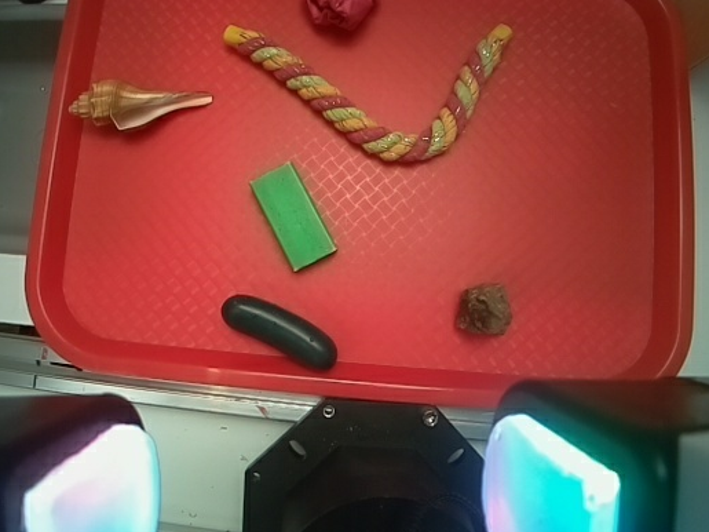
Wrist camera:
The z-distance from the camera to the shell located at (x=135, y=105) is 10.6 inches.
Looking through the camera, the spot at (x=256, y=250) is about 11.3 inches away.
The straight-line distance between the shell located at (x=135, y=105) and the spot at (x=684, y=297) is 14.4 inches.
The camera's distance to the spot at (x=14, y=25) comes out to 12.1 inches.
Relative to the camera, the spot at (x=543, y=335) sits at a depth of 11.6 inches.
Along the camera's viewing axis, the spot at (x=304, y=15) is 11.8 inches out.
The 3D distance between the spot at (x=543, y=335) and the spot at (x=256, y=250) comes to 7.4 inches.
The photo places the spot at (x=445, y=404) at a depth of 10.9 inches.
